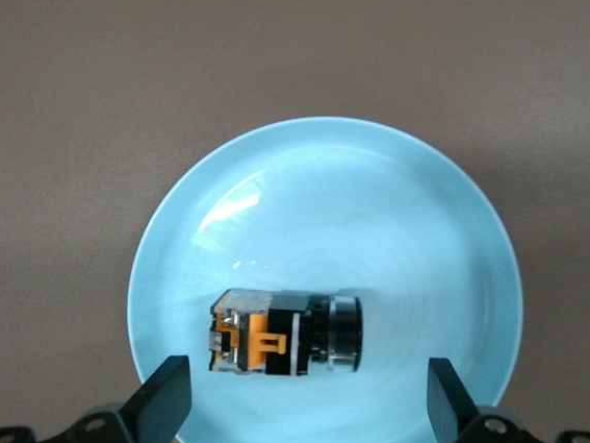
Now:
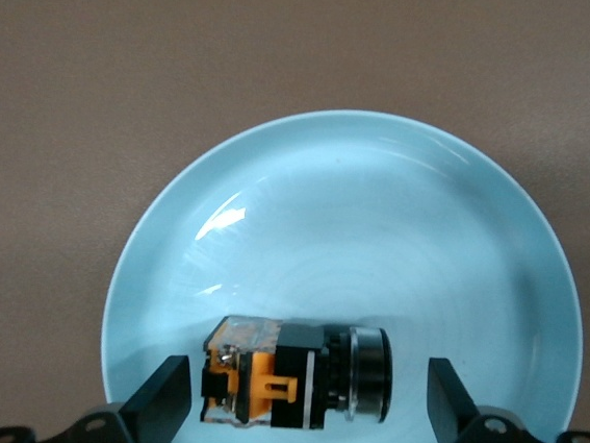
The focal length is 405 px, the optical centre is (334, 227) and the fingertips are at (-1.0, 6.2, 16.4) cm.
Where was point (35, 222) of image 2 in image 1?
[68, 214]
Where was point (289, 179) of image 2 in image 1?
[279, 174]
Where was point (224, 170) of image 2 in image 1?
[224, 168]
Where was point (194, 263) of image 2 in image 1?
[201, 245]
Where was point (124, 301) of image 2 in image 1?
[144, 277]
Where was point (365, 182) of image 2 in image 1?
[343, 176]
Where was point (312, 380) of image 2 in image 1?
[297, 335]
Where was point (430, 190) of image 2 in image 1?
[398, 182]
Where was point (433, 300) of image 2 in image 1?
[402, 275]
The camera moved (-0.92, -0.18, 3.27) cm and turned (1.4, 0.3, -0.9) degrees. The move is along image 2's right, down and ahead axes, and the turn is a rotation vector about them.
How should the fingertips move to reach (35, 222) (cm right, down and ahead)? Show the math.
Match in image 1: (68, 214)
Lens distortion: small
Corrected for the turn = (68, 214) rotated by (-1.4, -0.3, 0.9) degrees = (65, 220)
Shift in x = 65 − 35 = 30 px
Pixels from centre = 65 − 334 = -269 px
Depth = (focal length × move right − pixels from centre × move ahead) / shift = (405 × (-0.92) − (-269) × 3.27) / 30 = (-372.6 − (-879.63)) / 30 = 507.03 / 30 = 16.9 cm
Right of the camera = (x − centre x) × depth / focal length = (35 − 334) × 16.9 / 405 = -12.5 cm
Down from the camera = (y − centre y) × depth / focal length = (222 − 227) × 16.9 / 405 = -0.2 cm
Offset = (right, down, depth) − fingertips = (-12.5, -0.2, 16.9) − (-1.0, 6.2, 16.4) = (-11.5, -6.4, 0.5) cm
Between the fingers? no
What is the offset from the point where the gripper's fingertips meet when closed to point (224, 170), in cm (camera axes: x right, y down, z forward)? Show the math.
Match in image 1: (224, 168)
Lens distortion: small
Corrected for the turn = (224, 168) rotated by (-1.4, -0.3, 0.9) degrees = (223, 176)
Shift in y = 176 − 170 = 6 px, too small to triangulate
Depth ≈ 15.6 cm
Right of the camera = (x − centre x) × depth / focal length = (224 − 334) × 15.6 / 405 = -4.2 cm
Down from the camera = (y − centre y) × depth / focal length = (170 − 227) × 15.6 / 405 = -2.2 cm
Offset = (right, down, depth) − fingertips = (-4.2, -2.2, 15.6) − (-1.0, 6.2, 16.4) = (-3.2, -8.4, -0.8) cm
Between the fingers? no
